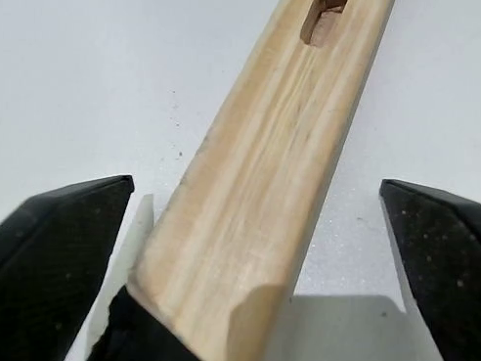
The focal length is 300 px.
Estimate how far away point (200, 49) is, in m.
0.14
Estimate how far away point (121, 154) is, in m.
0.12
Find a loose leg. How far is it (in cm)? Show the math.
Position in the image: (289, 110)
Opposite edges: (224, 103), (338, 153)
Apparent span = sqrt((338 - 224)^2 + (153 - 103)^2) = 124 px
Actual span ≈ 4.3 cm
Depth = focal length * actual span / apparent span = 300 * 4.3 / 124 = 10.4 cm
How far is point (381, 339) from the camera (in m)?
0.09
